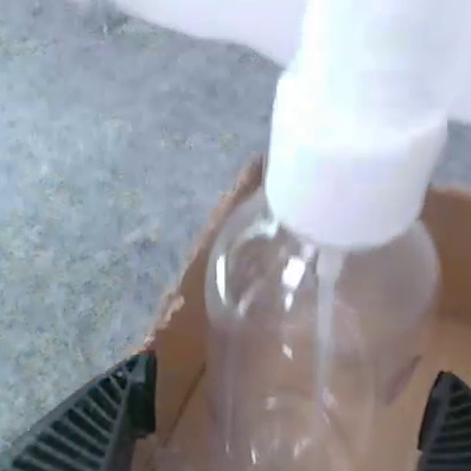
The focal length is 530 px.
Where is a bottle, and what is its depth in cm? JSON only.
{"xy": [323, 272], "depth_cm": 8.9}
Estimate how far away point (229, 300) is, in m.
0.105
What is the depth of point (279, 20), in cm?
31.9
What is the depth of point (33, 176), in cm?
26.1
